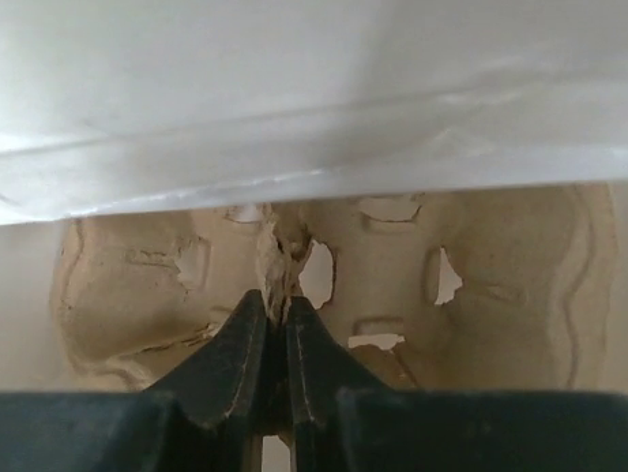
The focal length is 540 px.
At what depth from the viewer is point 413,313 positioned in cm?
16.1

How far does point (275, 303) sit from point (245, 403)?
0.050 m

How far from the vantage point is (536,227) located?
15.3 cm

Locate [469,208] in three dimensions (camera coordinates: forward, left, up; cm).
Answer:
(15.6, -4.5, 0.8)

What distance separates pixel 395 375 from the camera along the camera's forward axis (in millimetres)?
155

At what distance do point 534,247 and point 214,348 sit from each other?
3.91 inches

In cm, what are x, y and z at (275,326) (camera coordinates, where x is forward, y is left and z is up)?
(12.2, 0.9, -2.1)

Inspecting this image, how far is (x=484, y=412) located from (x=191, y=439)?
0.076 ft

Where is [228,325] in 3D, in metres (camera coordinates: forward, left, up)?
(0.114, 0.019, -0.019)

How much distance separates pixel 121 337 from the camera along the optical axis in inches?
6.63

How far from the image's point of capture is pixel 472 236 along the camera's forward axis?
0.517 ft

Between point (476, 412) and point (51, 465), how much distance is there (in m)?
0.026

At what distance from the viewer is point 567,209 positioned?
5.94 inches

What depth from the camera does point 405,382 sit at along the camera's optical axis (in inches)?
6.10

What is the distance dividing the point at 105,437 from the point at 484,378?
142 mm

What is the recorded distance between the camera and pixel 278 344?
0.119m

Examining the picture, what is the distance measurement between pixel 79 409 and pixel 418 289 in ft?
0.446

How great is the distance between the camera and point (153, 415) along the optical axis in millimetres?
37
